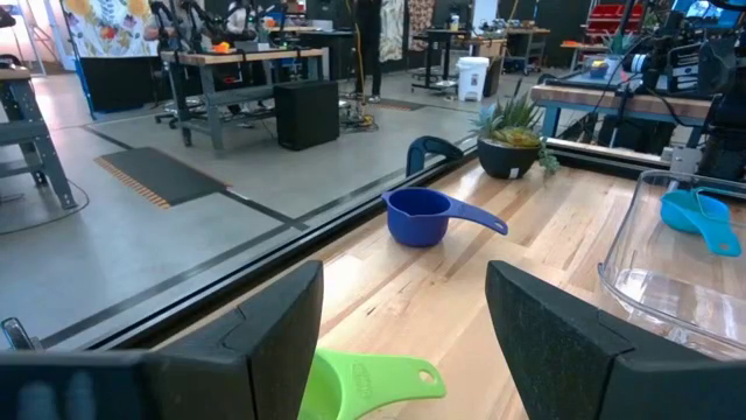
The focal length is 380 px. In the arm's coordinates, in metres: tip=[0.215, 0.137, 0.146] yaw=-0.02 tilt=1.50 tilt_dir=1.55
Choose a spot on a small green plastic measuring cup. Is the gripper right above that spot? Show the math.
Small green plastic measuring cup: pixel (358, 383)
Going straight down, the gripper lands: below the picture
Offset right in the picture ≈ -0.021 m
Offset up in the picture ≈ 0.064 m
Picture right, in the arm's axes = (cos(yaw), sin(yaw)) = (cos(-0.02), sin(-0.02)) = (1.000, -0.020)
Picture up, in the arm's axes = (-sin(yaw), cos(yaw)) = (0.020, 1.000)
Move = offset right × picture right + offset up × picture up = -0.021 × (1.000, -0.020) + 0.064 × (0.020, 1.000) = (-0.020, 0.064) m
New position = tip + move = (0.215, 0.137) + (-0.020, 0.064) = (0.195, 0.201) m
Length of the move = √((-0.020)² + 0.064²) = 0.067 m
Lined up (within 0.02 m)? 0.067 ≥ 0.02, so no
